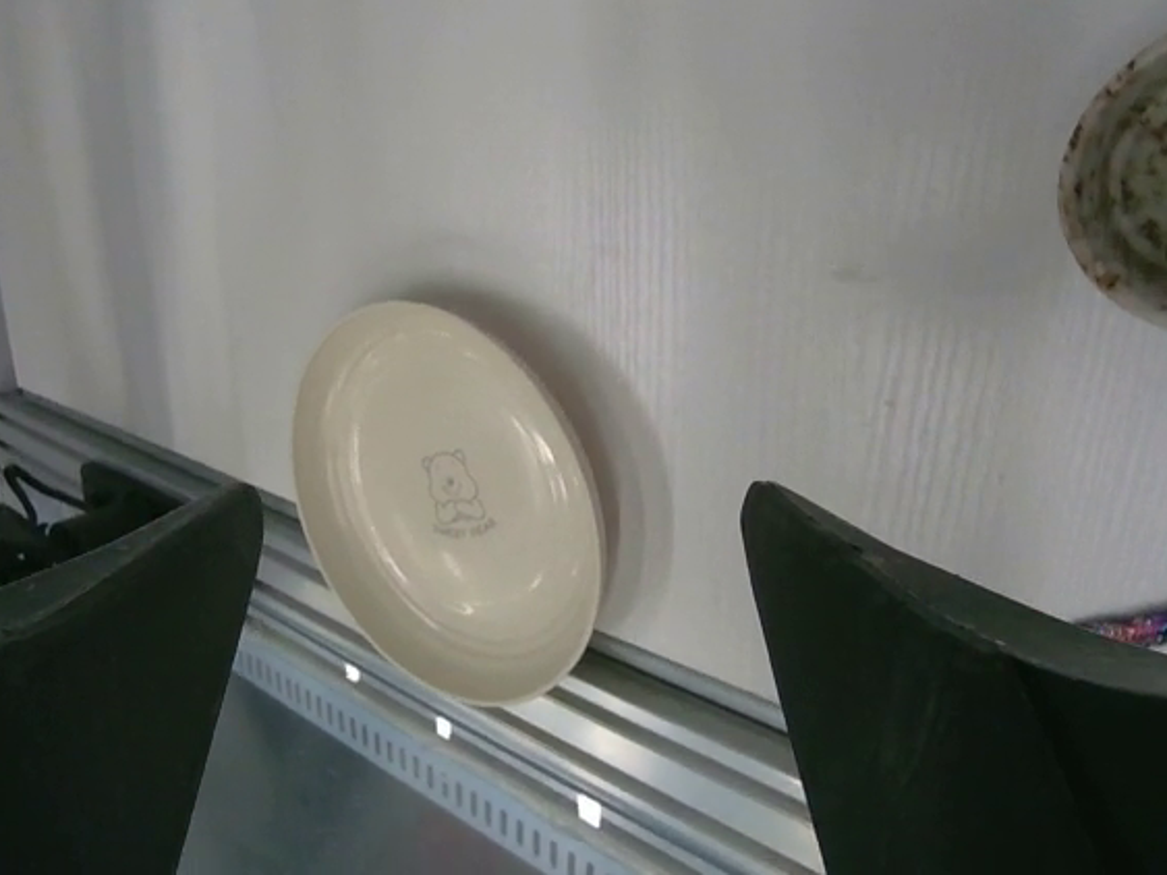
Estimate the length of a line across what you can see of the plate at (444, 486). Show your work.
Real size ≈ 19.7 cm
Opposite edges: (334, 331), (563, 675)
Apparent size = √((563 − 334)² + (675 − 331)²) = 413 px
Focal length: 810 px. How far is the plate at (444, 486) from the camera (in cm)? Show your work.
Distance from the camera = focal length × real size / apparent size = 810 × 19.7 / 413 = 38.6 cm
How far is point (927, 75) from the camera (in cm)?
23.5
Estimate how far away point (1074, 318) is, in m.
0.23
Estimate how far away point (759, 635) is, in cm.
31.9
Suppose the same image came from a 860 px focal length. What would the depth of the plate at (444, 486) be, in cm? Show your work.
Distance from the camera = focal length × real size / apparent size = 860 × 19.7 / 413 = 41.0 cm
